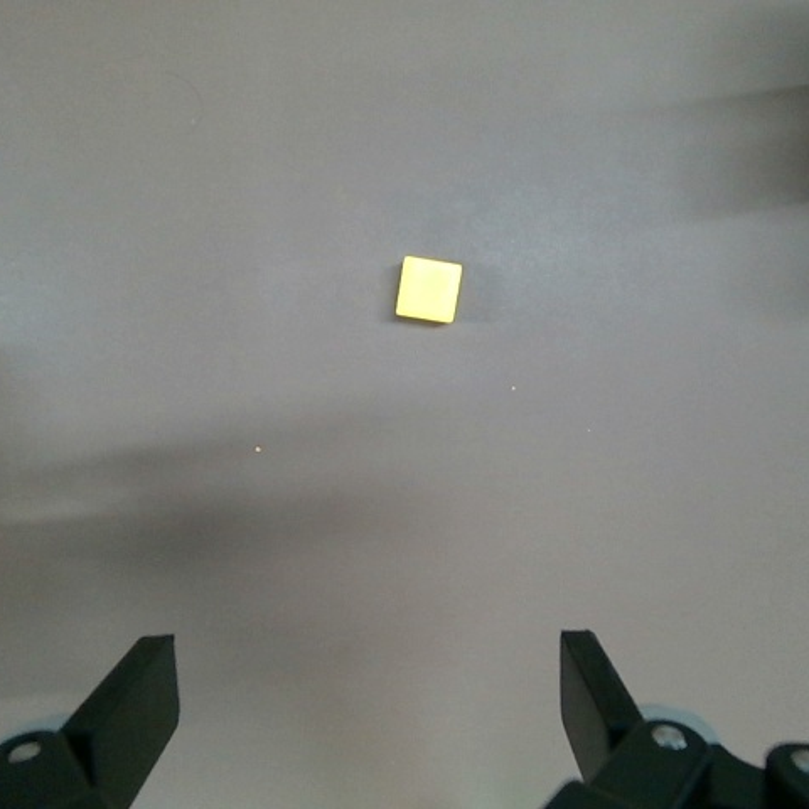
What translation, sideways and vertical only, points the jaws at the yellow block in centimeters? No need to be exact. Needs 3 cm right and 12 cm up to point at the yellow block.
gripper pushed 90 cm where it points... still short of the yellow block? no
